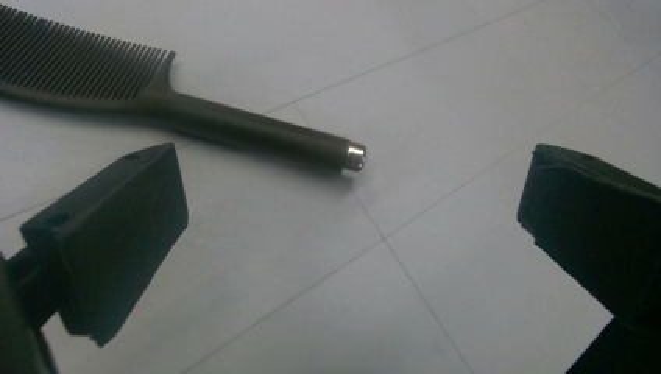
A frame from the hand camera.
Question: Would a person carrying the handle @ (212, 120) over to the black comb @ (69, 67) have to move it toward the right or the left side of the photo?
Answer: left

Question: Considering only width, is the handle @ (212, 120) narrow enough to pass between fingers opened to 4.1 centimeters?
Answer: yes

